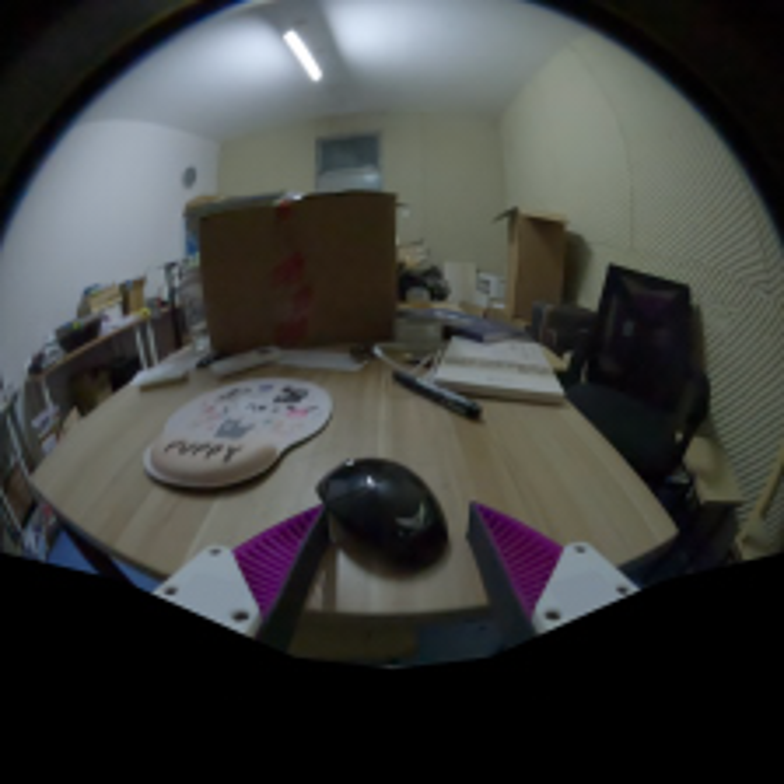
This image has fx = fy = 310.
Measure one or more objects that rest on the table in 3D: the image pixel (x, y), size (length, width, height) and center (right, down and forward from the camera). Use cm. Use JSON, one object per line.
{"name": "black computer mouse", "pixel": [386, 505], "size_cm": [8.3, 5.5, 3.7], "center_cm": [-0.5, 7.8, 18.9]}

